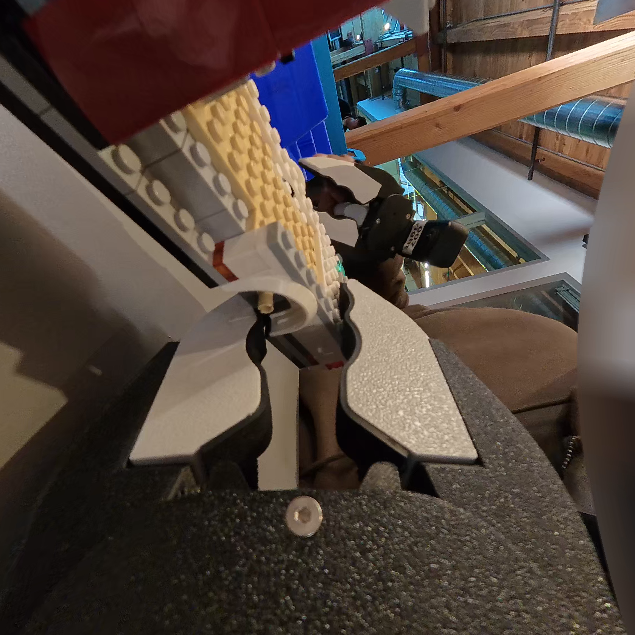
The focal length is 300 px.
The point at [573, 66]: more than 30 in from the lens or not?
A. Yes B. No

A

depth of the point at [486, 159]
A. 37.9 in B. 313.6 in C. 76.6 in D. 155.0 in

D

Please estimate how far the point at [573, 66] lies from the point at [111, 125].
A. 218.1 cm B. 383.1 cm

A

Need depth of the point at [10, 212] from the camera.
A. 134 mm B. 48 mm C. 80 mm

C

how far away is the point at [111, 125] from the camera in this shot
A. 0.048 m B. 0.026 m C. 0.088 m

A

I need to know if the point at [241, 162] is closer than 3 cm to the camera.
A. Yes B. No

B

